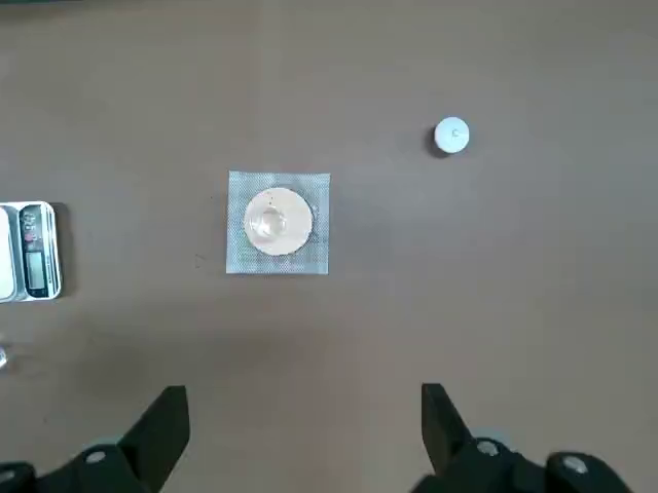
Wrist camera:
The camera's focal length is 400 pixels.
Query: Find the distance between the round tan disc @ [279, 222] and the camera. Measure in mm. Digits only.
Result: 488
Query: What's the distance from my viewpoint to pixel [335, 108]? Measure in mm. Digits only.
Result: 612
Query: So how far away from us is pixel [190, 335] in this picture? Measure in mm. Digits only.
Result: 620
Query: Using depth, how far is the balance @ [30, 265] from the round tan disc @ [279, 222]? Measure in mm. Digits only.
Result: 403
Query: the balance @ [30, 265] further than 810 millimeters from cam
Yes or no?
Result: No.
